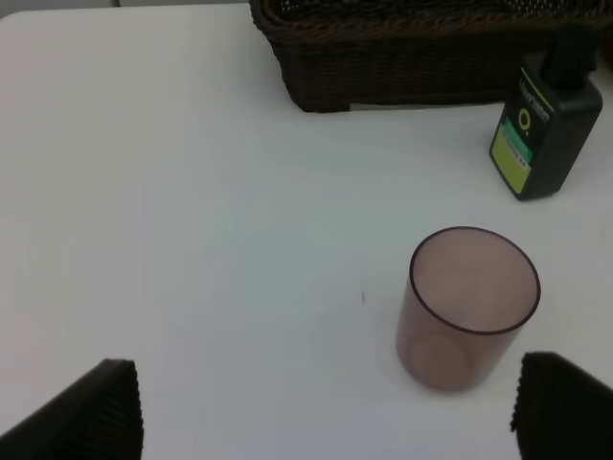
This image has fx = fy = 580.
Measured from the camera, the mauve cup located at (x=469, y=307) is 14.5 in away.
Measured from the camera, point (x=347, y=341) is 15.3 in away.
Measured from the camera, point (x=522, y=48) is 18.9 in away.
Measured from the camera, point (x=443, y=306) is 14.8 in away.
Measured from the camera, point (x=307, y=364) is 14.9 in away.
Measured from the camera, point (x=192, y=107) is 21.4 in away.
